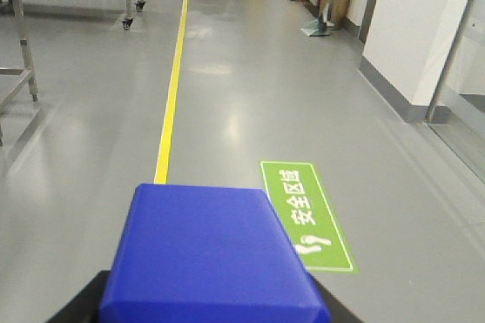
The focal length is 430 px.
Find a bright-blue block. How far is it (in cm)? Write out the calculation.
Position in the image: (212, 311)
Endpoints: (102, 301), (321, 301)
Span in the image = 321 - 102 = 219 px
Actual span ≈ 4.5 cm
Distance from the camera = focal length · actual span / span in the image = 430 · 4.5 / 219 = 8.8 cm
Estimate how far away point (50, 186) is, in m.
1.898
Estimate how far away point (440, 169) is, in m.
2.239
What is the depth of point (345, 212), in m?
1.874
